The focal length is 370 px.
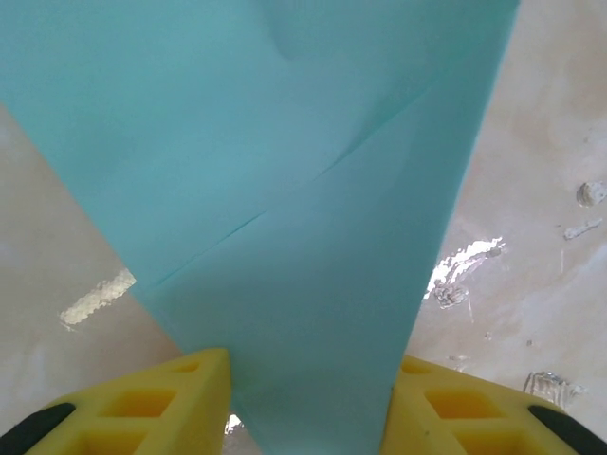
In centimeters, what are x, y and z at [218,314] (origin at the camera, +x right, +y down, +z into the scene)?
(-1.9, 2.0, 8.9)

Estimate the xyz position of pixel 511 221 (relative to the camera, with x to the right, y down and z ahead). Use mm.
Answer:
(56, -2, 97)

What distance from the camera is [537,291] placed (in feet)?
0.329

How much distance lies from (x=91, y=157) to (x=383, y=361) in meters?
0.081

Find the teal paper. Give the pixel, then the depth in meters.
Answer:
[284, 190], 0.088 meters

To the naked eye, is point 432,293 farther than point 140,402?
Yes

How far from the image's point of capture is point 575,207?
3.86 inches

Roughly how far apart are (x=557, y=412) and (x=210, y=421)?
6.3cm

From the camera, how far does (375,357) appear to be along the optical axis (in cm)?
9.1

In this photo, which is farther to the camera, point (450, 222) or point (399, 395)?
point (450, 222)

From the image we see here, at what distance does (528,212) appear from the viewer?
9.7 cm

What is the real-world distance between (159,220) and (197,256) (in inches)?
0.48

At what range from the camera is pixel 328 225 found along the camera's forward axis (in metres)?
0.088

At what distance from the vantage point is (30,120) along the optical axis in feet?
0.270

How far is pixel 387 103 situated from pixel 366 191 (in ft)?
0.069

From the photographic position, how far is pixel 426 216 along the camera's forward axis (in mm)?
92

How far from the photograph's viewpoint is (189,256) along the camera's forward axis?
0.088 m
